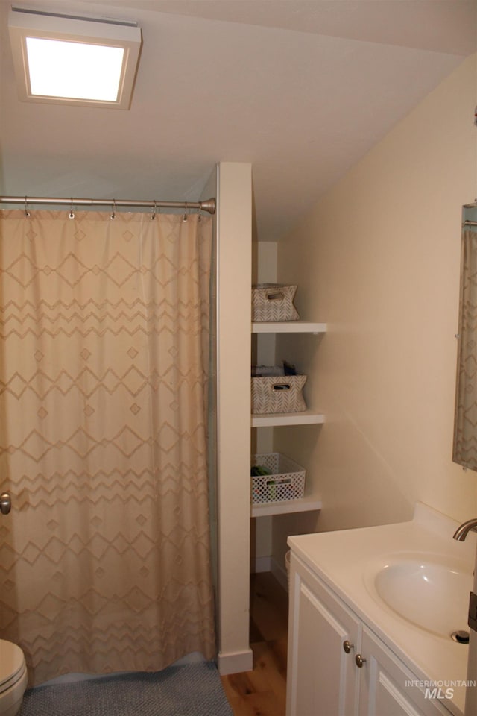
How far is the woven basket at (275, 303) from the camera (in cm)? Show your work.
Edge pixels: (251, 312), (298, 313)
True span ≈ 23.3 cm
Span in pixels = sqrt((298 - 251)^2 + (313 - 312)^2) = 47 px
Focal length ≈ 510 px
Distance = focal length * true span / span in pixels = 510 * 23.3 / 47 = 252.8 cm
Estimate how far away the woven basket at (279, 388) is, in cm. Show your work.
Edge pixels: (251, 382), (306, 382)
True span ≈ 27.5 cm
Span in pixels = 306 - 251 = 55 px
Distance = focal length * true span / span in pixels = 510 * 27.5 / 55 = 255.0 cm
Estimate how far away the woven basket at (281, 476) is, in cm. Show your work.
Edge pixels: (250, 480), (305, 480)
True span ≈ 27.8 cm
Span in pixels = 305 - 250 = 55 px
Distance = focal length * true span / span in pixels = 510 * 27.8 / 55 = 257.8 cm
